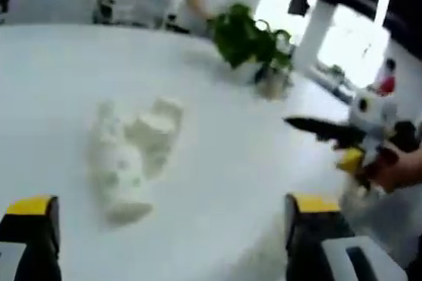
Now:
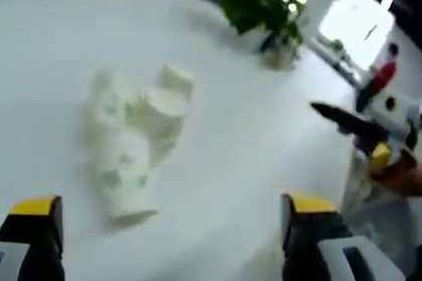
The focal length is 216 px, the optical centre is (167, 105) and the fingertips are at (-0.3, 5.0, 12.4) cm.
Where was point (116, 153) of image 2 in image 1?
[114, 161]
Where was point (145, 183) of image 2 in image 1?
[140, 183]
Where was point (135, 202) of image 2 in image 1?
[131, 196]
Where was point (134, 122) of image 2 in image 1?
[132, 141]
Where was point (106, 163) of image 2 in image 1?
[106, 169]
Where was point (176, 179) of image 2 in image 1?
[169, 188]
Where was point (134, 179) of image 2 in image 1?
[130, 179]
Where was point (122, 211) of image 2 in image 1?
[118, 202]
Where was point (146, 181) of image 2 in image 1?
[141, 182]
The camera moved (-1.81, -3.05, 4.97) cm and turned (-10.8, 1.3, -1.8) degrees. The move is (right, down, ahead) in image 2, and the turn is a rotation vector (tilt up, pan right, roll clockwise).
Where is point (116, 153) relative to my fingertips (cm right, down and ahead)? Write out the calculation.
Same point in image 1: (114, 161)
Lens distortion: small
Corrected for the turn = (114, 161) rotated by (10.8, -1.3, 1.8) degrees = (109, 118)
Disparity in y = 118 - 153 = -35 px
Pixels from centre = 118 - 105 = 13 px
Depth = (focal length * move down - pixels from centre * move ahead) / disparity = (216 * (-3.05) - 13 * 4.97) / (-35) = (-658.8 - 64.61) / (-35) = -723.41 / (-35) = 20.7 cm
Right of the camera: about -5.1 cm
Down from the camera: about 4.8 cm
Offset = (right, down, depth) - fingertips = (-5.1, 4.8, 20.7) - (-0.3, 5.0, 12.4) = (-4.8, -0.2, 8.3) cm
Between the fingers? no
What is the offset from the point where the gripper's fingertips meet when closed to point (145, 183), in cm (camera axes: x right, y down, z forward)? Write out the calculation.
Same point in image 1: (140, 183)
Lens distortion: small
Corrected for the turn = (140, 183) rotated by (10.8, -1.3, 1.8) degrees = (135, 139)
Disparity in y = 139 - 183 = -44 px
Pixels from centre = 139 - 105 = 34 px
Depth = (focal length * move down - pixels from centre * move ahead) / disparity = (216 * (-3.05) - 34 * 4.97) / (-44) = (-658.8 - 168.98) / (-44) = -827.78 / (-44) = 18.8 cm
Right of the camera: about -1.9 cm
Down from the camera: about 7.1 cm
Offset = (right, down, depth) - fingertips = (-1.9, 7.1, 18.8) - (-0.3, 5.0, 12.4) = (-1.6, 2.1, 6.4) cm
Between the fingers? no
